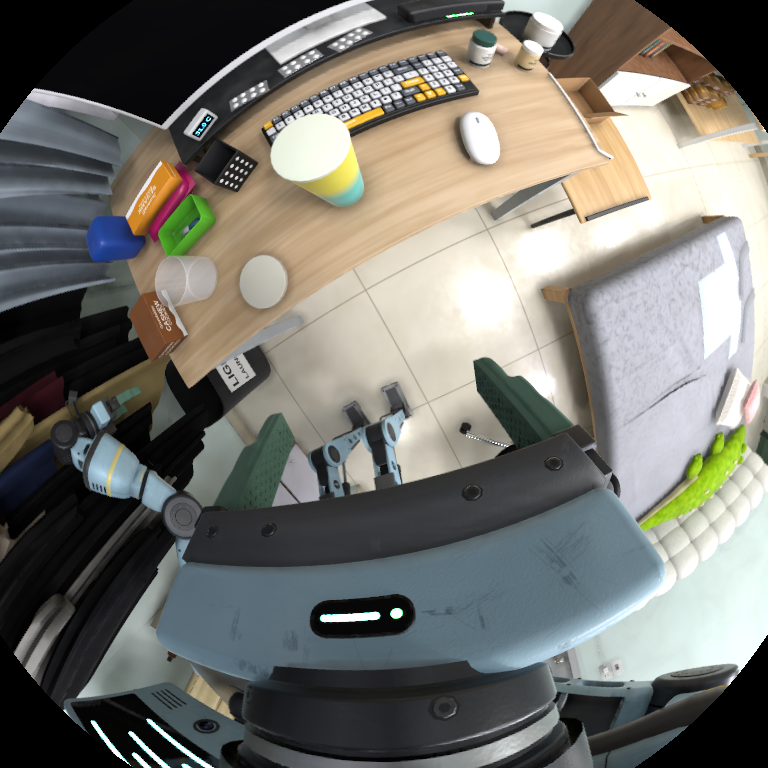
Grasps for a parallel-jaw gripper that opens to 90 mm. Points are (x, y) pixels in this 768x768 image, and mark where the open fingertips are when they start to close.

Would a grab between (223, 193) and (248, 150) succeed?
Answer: Yes

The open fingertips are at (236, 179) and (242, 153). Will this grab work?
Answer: No

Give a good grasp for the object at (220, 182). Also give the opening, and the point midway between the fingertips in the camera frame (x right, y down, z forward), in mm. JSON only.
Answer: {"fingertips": [[221, 192], [249, 151]], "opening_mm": 89, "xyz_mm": [-261, -373, 334]}

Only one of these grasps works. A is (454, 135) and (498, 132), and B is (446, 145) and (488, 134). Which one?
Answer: A

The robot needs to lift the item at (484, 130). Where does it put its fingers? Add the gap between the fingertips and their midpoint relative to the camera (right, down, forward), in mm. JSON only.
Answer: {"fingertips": [[455, 140], [500, 141]], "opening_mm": 81, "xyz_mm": [159, -410, 317]}

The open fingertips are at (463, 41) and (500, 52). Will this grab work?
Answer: Yes

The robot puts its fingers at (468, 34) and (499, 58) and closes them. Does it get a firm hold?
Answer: Yes

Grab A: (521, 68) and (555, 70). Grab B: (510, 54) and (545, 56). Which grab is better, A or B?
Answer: B

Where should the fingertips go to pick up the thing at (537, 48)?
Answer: [[513, 48], [542, 63]]

